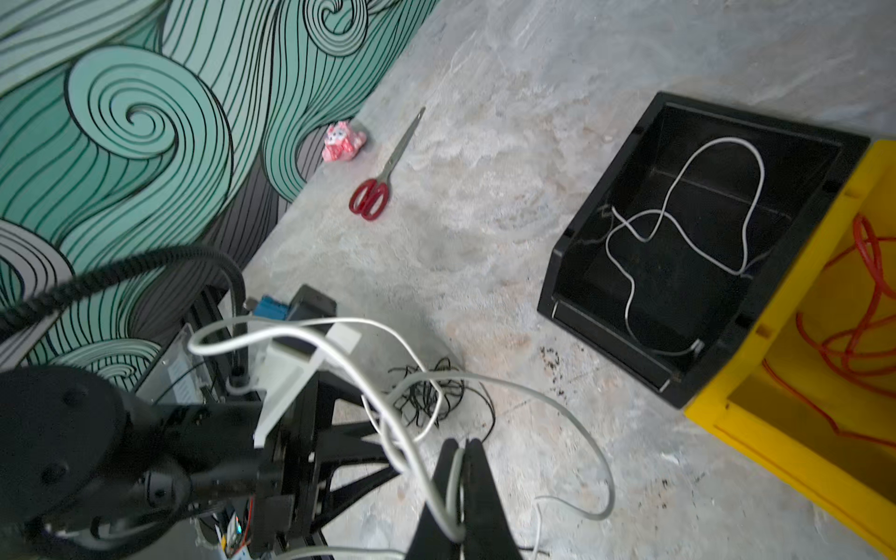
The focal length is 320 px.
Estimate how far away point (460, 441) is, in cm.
30.0
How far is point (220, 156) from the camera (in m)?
0.479
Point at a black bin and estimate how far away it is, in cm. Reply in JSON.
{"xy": [692, 302], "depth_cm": 25.3}
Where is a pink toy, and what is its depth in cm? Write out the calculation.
Position in the image: (343, 141)
Edge pixels: (329, 161), (350, 128)
Size in the image = √((350 − 329)² + (161 − 128)²) = 39 px
True size ≈ 5.6 cm
Depth = focal length × true size ÷ size in the image = 320 × 5.6 ÷ 39 = 45.9 cm
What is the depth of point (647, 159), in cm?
26.8
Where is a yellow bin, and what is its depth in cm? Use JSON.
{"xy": [826, 298], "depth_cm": 22.1}
